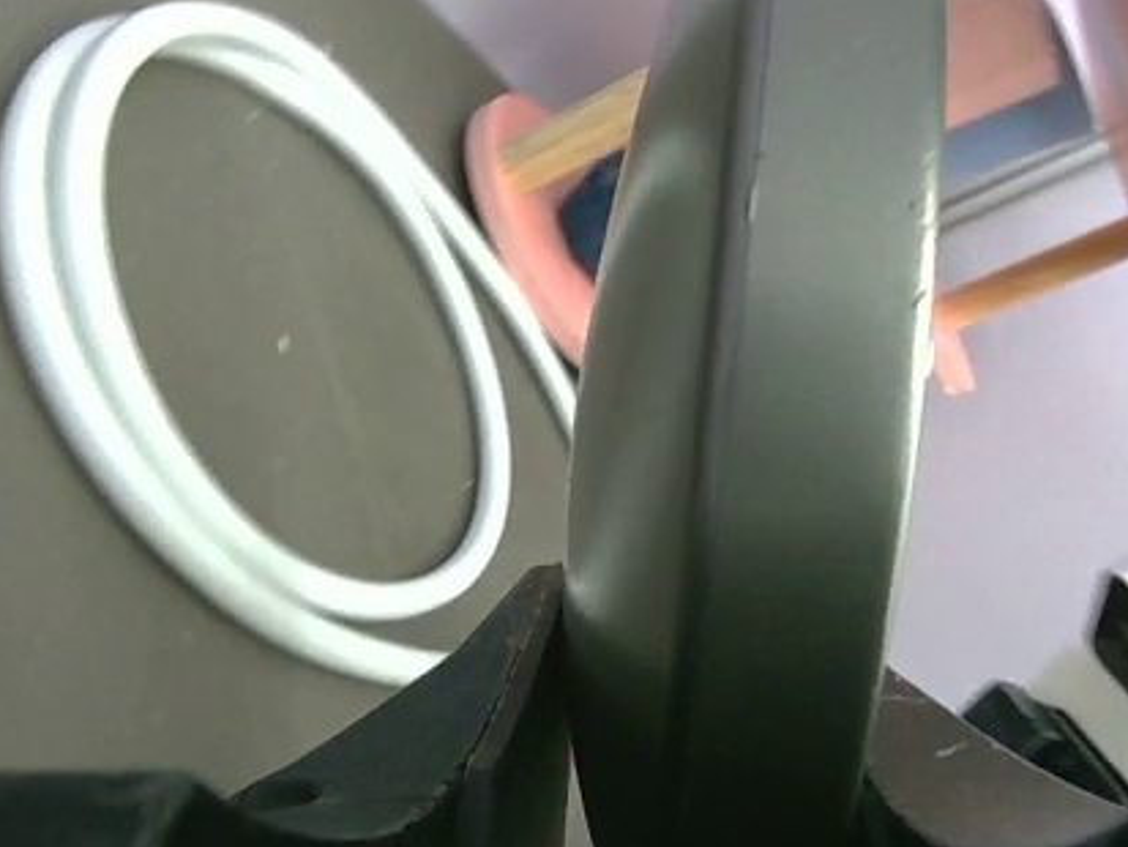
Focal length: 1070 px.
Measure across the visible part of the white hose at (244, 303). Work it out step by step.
Physical size ≈ 23.4 cm
Opposite edges: (40, 58), (474, 578)
Apparent size = √((474 − 40)² + (578 − 58)²) = 677 px
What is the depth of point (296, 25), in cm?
49.0
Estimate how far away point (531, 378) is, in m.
0.57
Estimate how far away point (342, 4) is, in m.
0.54
